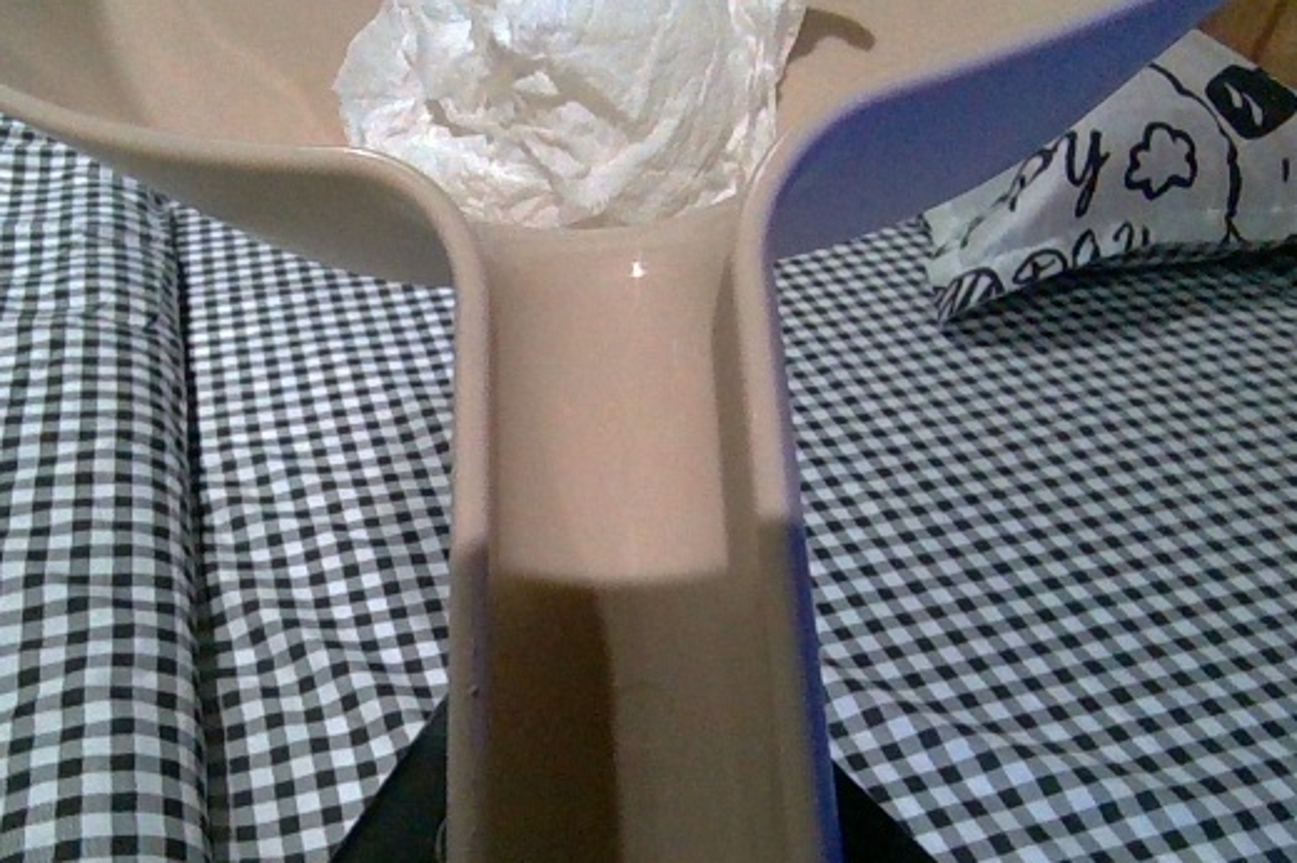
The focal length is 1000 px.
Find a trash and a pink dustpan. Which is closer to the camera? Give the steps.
Trash: pixel (572, 86), depth ≈ 14.1 cm
Pink dustpan: pixel (632, 624), depth ≈ 9.4 cm
Comparison: 9.4 < 14.1
Closer to the camera: pink dustpan
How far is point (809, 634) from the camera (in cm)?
7.6
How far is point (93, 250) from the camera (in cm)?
78.1
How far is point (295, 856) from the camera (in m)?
0.48
